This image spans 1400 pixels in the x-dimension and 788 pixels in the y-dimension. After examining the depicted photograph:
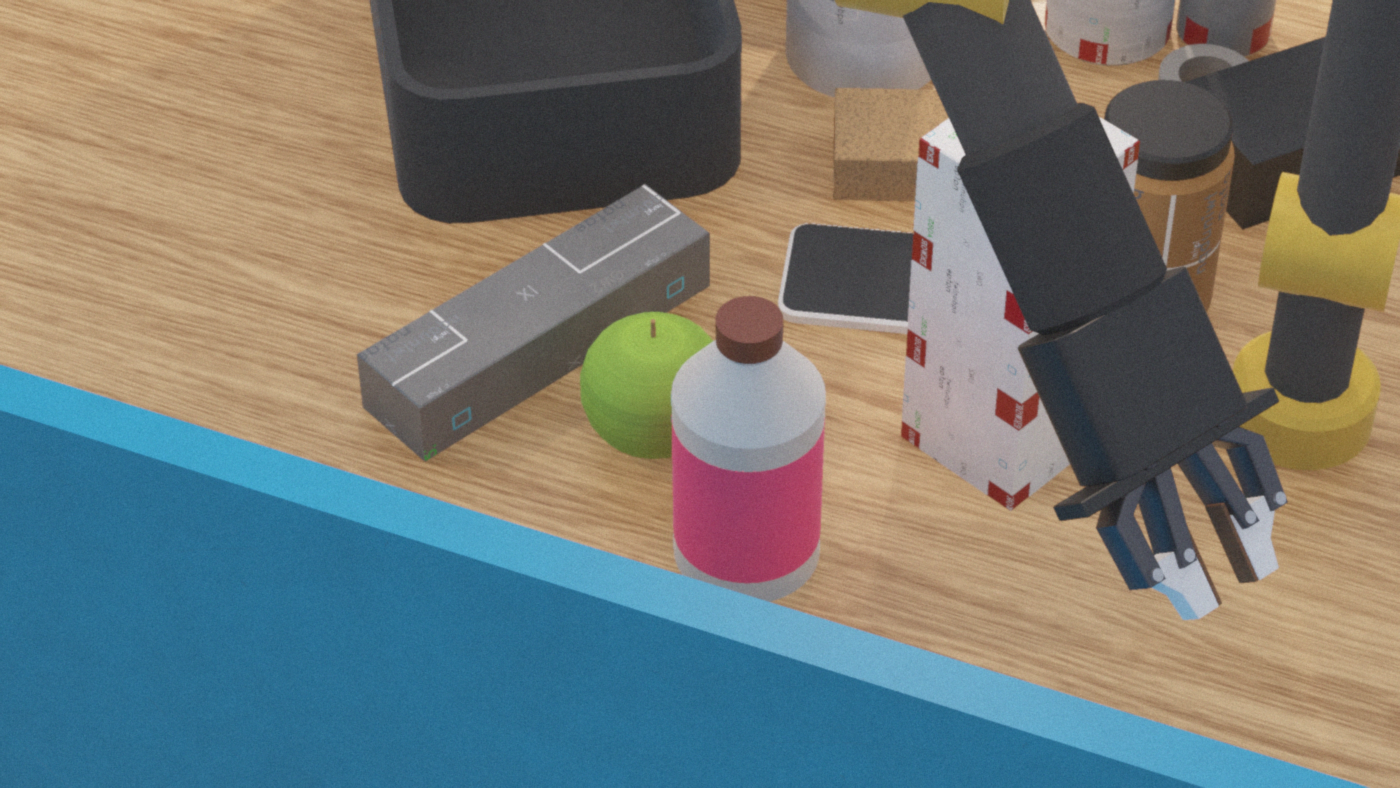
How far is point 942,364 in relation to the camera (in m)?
1.462

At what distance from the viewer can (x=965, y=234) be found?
4.579 feet

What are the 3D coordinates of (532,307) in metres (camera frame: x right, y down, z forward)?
(-0.083, -0.043, 1.530)

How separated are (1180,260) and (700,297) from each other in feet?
0.807

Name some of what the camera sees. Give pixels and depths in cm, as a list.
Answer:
- bottle (748, 456): 137.4 cm

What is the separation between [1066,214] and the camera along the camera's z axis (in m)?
1.028

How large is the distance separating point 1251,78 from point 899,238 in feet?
0.687

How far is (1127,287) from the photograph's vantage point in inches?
40.65

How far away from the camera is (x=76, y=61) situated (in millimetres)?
1727

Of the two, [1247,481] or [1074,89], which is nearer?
[1247,481]

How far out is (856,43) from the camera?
1.672m

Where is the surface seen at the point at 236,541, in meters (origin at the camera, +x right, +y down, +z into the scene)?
(-0.166, 0.053, 1.107)

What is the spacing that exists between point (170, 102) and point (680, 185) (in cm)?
29.2

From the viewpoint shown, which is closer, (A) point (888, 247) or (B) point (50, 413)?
(B) point (50, 413)

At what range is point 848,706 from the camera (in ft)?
3.389

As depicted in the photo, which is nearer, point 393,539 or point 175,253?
point 393,539

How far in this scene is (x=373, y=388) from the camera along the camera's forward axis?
151.3 centimetres

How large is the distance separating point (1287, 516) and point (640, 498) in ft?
1.019
